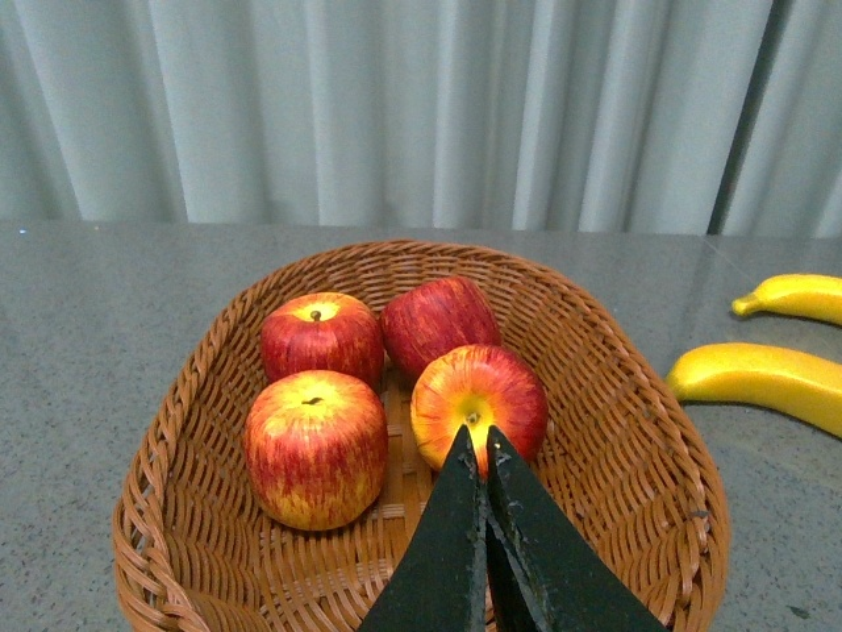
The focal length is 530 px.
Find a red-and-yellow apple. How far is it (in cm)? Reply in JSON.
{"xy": [322, 329], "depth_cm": 28.7}
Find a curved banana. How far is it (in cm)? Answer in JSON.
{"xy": [793, 382], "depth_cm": 33.1}
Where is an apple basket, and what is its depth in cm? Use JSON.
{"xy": [203, 562], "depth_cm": 20.0}
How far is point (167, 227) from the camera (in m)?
0.64
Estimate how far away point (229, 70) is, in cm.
57.4
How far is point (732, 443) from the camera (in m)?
0.33
